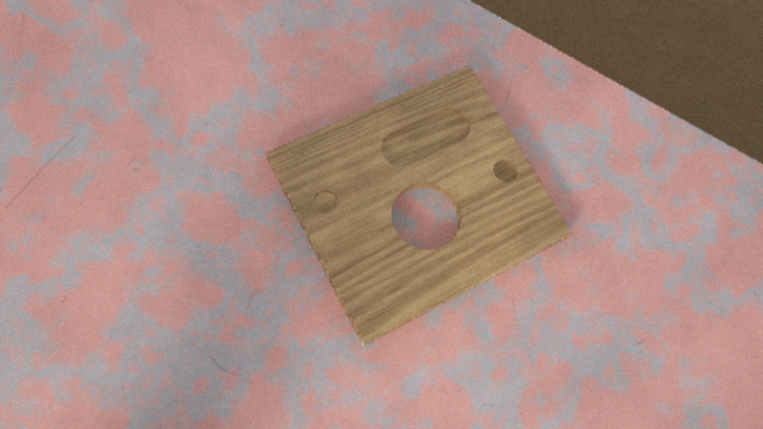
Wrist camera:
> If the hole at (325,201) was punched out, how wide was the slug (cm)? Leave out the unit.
1.6
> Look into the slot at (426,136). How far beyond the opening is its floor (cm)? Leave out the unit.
0.5
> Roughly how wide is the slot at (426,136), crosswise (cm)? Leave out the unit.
2.7
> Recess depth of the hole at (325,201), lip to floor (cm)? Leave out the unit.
0.3
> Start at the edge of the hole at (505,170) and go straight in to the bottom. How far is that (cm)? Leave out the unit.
0.6
